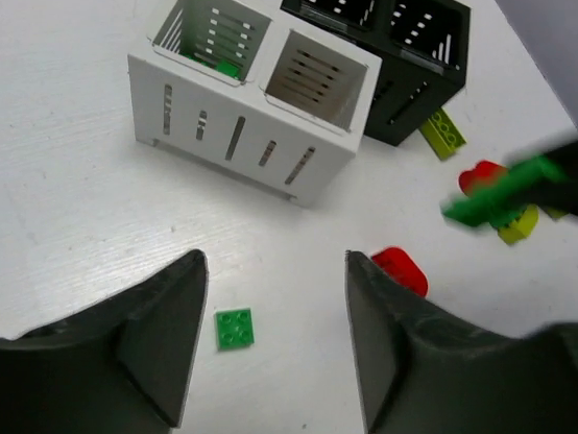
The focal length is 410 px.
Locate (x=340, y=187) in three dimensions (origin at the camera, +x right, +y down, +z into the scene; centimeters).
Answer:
(5.9, -3.4, 46.5)

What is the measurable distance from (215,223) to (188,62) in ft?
0.528

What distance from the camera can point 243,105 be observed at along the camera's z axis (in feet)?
1.028

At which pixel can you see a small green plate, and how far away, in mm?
(235, 330), 365 mm

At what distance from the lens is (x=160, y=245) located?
38.8 centimetres

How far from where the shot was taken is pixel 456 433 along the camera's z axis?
0.188ft

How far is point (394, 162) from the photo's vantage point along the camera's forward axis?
0.497 metres

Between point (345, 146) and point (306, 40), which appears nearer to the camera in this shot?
point (345, 146)

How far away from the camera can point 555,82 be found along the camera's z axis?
671mm

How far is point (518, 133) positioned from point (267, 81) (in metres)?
0.426

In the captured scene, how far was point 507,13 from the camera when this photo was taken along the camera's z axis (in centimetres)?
70.5

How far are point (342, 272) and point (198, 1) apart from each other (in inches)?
11.47

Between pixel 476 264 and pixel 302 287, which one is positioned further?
pixel 476 264

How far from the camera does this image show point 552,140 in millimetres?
592

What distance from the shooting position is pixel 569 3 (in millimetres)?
622

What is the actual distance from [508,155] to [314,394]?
16.16 inches

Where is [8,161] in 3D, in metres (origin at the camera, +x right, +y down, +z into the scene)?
(-0.257, -0.051, 0.372)

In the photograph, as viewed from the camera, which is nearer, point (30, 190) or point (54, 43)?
point (30, 190)
